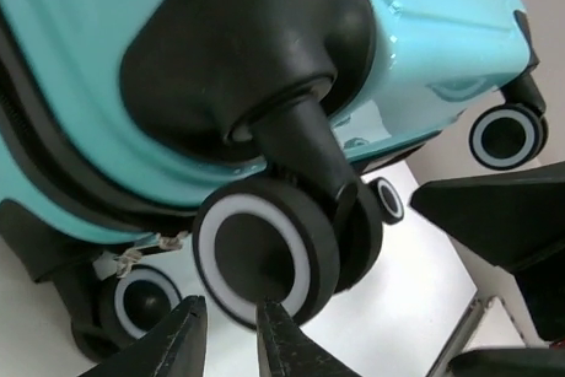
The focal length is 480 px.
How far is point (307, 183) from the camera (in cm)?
16.1
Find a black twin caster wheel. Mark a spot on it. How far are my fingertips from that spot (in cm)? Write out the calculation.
Where the fingertips would meet: pixel (229, 303), depth ≈ 14.9 cm
Black twin caster wheel: pixel (264, 241), depth ≈ 16.3 cm
Forward = object depth - fingertip depth = 16.3 - 14.9 = 1.4 cm
Right of the fingertips ≈ 1.2 cm
Down from the fingertips ≈ -2.0 cm
Distance = sqrt(forward^2 + right^2 + down^2) = sqrt(1.4^2 + 1.2^2 + (-2.0)^2) = 2.7 cm
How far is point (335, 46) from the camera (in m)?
0.166
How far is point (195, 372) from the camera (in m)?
0.127
